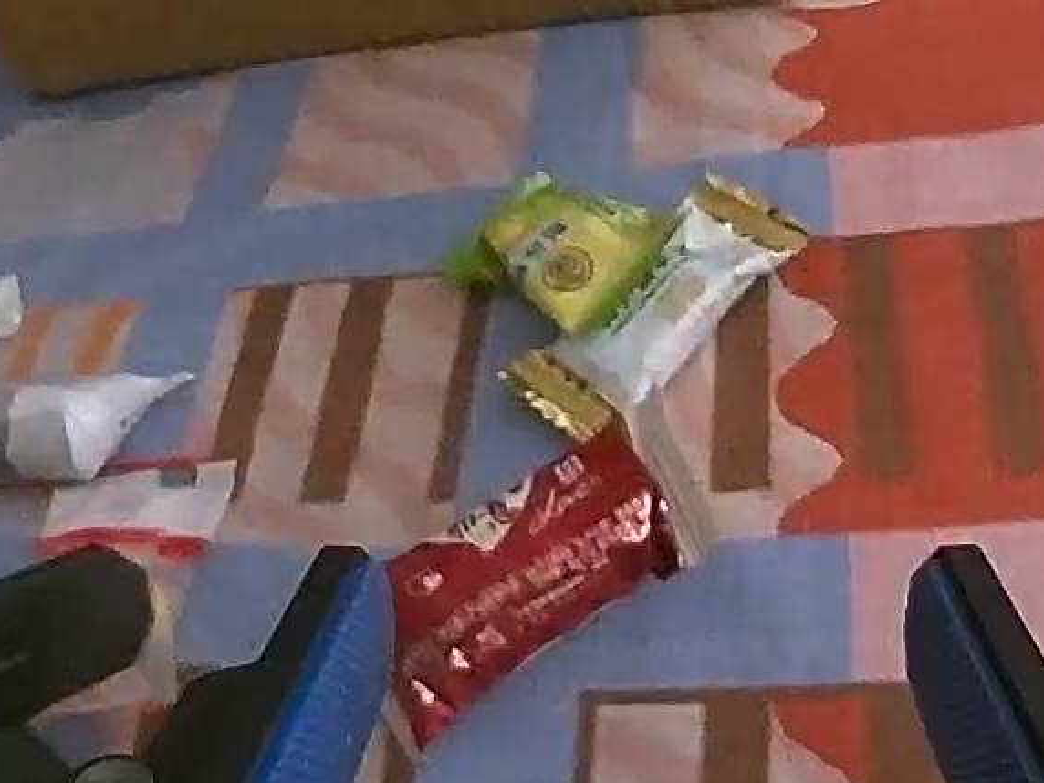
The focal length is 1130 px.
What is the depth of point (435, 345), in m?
0.211
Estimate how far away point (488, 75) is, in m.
0.262
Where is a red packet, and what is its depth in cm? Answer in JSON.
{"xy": [564, 542], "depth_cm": 15.9}
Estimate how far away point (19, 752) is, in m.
0.158
